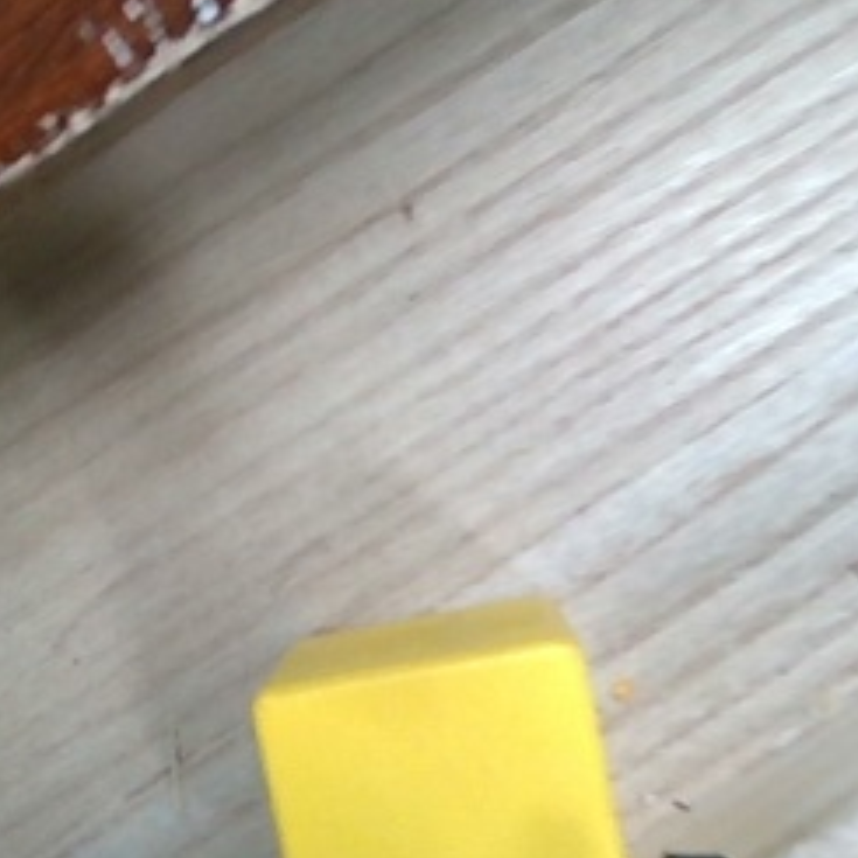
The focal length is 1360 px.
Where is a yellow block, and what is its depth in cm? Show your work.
Position in the image: (450, 842)
Opposite edges: (282, 842), (608, 776)
Size in the image = sqrt((608 - 282)^2 + (842 - 776)^2) = 333 px
True size ≈ 4.8 cm
Distance = focal length * true size / size in the image = 1360 * 4.8 / 333 = 19.6 cm
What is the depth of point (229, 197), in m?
0.249
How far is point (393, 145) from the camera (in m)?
0.248
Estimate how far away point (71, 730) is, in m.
0.249
